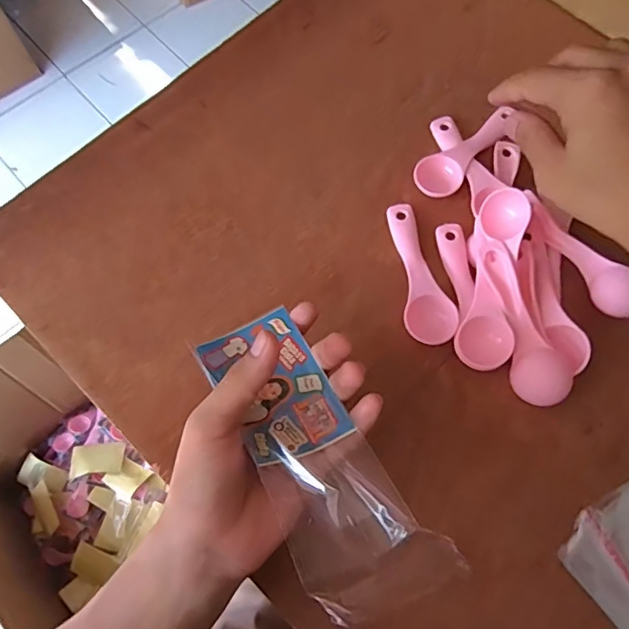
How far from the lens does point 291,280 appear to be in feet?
1.319

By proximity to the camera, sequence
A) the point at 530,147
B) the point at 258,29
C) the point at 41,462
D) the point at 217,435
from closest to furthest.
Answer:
the point at 217,435 < the point at 530,147 < the point at 258,29 < the point at 41,462

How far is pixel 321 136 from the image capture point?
457 millimetres

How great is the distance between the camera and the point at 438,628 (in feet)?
1.060

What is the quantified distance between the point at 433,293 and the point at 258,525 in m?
0.198

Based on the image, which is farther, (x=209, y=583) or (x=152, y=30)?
(x=152, y=30)

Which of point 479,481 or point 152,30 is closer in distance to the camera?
point 479,481

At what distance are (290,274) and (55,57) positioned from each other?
7.055ft

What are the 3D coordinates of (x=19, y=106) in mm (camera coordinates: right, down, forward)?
(-1031, -725, 1844)

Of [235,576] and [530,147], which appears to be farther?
[530,147]

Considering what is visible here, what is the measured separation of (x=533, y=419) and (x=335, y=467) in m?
0.162

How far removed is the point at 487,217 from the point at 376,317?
10.8 cm

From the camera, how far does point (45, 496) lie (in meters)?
0.978

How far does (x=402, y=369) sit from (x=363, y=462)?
10.4cm

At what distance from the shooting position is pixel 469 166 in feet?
1.372

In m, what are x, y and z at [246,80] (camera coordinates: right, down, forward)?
(-0.062, -0.213, 0.482)

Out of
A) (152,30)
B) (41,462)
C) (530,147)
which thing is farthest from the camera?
(152,30)

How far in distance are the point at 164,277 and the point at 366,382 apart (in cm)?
17.2

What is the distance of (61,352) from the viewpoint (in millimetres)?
384

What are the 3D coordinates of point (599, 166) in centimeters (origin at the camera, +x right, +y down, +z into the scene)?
(14.7, -7.6, 27.2)

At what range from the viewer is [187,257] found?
409mm

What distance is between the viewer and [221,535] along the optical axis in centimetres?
26.7

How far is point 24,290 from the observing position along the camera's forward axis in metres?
0.400
